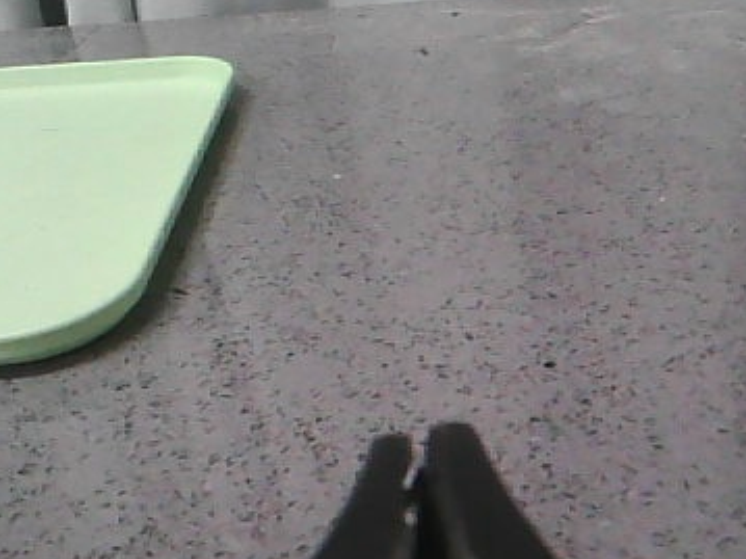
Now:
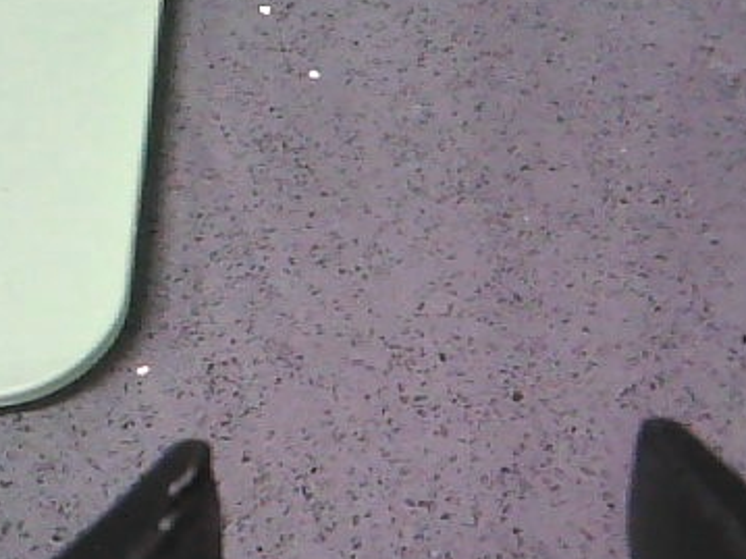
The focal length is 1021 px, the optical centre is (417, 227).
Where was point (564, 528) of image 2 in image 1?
[602, 465]
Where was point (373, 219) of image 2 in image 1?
[403, 246]
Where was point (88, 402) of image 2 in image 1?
[85, 370]
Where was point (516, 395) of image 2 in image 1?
[549, 363]
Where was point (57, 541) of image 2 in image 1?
[22, 474]
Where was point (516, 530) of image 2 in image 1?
[546, 466]
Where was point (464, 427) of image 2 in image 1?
[490, 386]
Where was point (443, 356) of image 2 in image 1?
[470, 336]
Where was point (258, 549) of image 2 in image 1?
[247, 481]
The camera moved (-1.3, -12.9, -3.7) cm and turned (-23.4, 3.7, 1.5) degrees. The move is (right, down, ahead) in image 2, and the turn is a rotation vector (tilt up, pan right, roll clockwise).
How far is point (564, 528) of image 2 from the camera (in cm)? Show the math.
In image 1: (602, 465)
Lens distortion: small
Corrected for the turn = (602, 465) rotated by (23.4, -3.7, -1.5) degrees = (533, 38)
Disparity in y = 38 - 528 = -490 px
Pixels from centre = 38 - 227 = -189 px
Depth = (focal length × move down - pixels from centre × move ahead) / disparity = (1021 × (-12.9) - (-189) × (-3.7)) / (-490) = (-13170.9 - 699.3) / (-490) = -13870.2 / (-490) = 28.3 cm
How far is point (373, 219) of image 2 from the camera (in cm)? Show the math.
In image 1: (403, 246)
Lens distortion: small
Corrected for the turn = (403, 246) rotated by (23.4, -3.7, -1.5) degrees = (327, -192)
Disparity in y = -192 - 219 = -411 px
Pixels from centre = -192 - 227 = -419 px
Depth = (focal length × move down - pixels from centre × move ahead) / disparity = (1021 × (-12.9) - (-419) × (-3.7)) / (-411) = (-13170.9 - 1550.3) / (-411) = -14721.2 / (-411) = 35.8 cm
